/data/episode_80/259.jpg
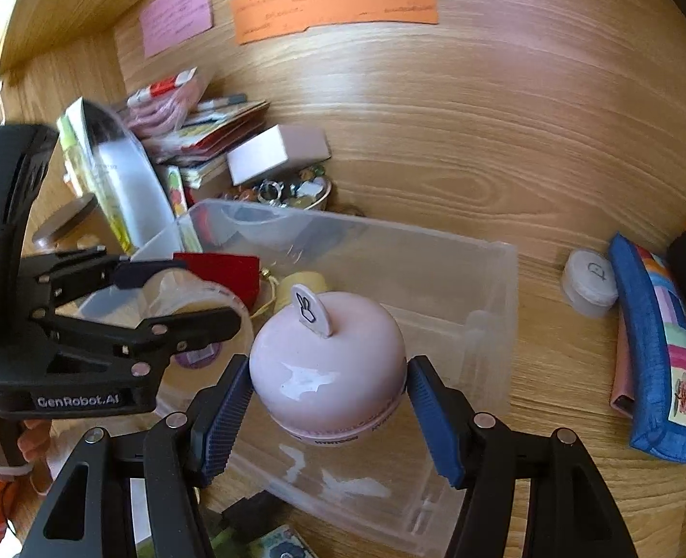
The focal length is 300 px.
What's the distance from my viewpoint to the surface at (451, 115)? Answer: 0.218 meters
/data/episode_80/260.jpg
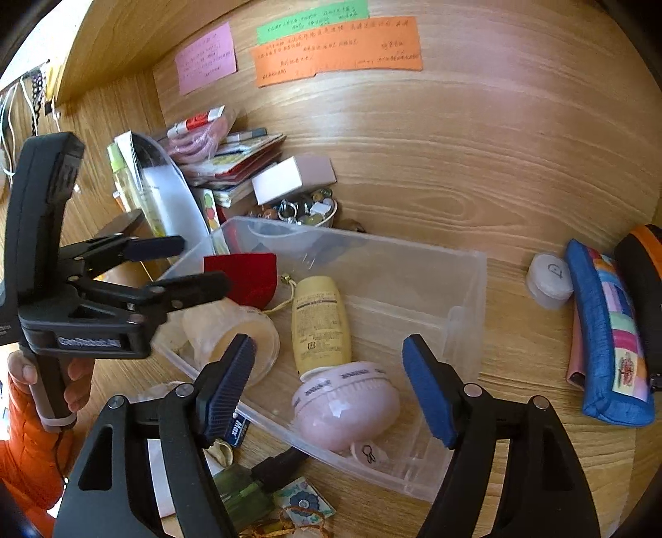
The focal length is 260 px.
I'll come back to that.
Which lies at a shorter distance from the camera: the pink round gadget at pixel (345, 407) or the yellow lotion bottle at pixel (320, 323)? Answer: The pink round gadget
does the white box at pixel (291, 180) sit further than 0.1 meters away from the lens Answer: Yes
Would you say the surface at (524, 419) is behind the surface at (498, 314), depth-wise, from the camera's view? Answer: No
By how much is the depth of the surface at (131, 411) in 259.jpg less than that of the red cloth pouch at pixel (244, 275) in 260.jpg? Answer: 0.169 meters
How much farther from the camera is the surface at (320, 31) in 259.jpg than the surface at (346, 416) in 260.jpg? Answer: 0.092 meters
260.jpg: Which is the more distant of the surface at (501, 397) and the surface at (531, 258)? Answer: The surface at (531, 258)
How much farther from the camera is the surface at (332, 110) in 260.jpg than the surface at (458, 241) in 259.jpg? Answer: 0.081 meters
